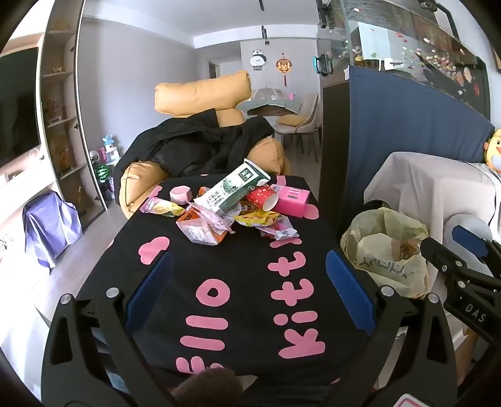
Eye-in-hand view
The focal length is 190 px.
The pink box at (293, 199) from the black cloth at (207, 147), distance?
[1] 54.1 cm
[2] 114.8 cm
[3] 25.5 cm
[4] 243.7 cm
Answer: 1
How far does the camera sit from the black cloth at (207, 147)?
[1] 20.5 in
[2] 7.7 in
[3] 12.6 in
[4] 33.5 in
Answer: 4
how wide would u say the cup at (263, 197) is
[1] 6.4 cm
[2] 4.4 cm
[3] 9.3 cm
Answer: 1
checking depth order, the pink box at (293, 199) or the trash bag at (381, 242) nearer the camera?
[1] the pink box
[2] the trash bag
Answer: 2
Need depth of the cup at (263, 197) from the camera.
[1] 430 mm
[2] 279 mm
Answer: 1
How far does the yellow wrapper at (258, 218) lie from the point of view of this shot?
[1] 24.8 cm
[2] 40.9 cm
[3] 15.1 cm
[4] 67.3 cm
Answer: 2
